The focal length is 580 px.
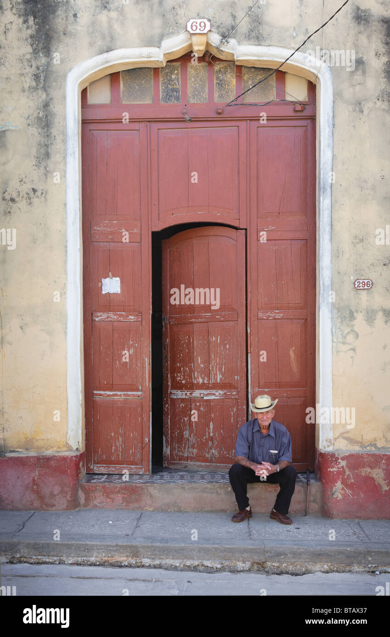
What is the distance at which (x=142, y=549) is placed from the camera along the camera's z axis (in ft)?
16.1

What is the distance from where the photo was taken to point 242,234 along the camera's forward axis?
19.8 feet

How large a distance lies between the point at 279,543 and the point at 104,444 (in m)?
2.09

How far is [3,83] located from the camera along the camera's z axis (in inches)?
229

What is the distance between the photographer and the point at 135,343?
238 inches

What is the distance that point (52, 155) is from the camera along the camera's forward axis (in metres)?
5.77

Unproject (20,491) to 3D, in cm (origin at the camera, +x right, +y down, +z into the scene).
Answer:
(-171, 171, 566)

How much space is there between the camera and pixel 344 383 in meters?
5.64

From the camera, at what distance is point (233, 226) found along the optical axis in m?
6.00

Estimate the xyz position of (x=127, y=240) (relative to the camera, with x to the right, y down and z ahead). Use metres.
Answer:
(-0.70, -0.81, 6.04)

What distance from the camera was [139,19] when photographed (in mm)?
5746

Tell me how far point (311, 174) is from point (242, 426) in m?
2.67

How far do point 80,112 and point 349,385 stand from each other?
389 cm

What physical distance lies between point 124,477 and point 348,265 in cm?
312

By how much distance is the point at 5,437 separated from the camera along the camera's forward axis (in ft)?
19.0

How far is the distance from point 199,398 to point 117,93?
334 centimetres

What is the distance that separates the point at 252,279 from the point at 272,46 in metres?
2.31

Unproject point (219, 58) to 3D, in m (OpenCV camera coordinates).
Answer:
(0.25, -2.69, 5.96)

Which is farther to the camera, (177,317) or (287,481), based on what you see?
(177,317)
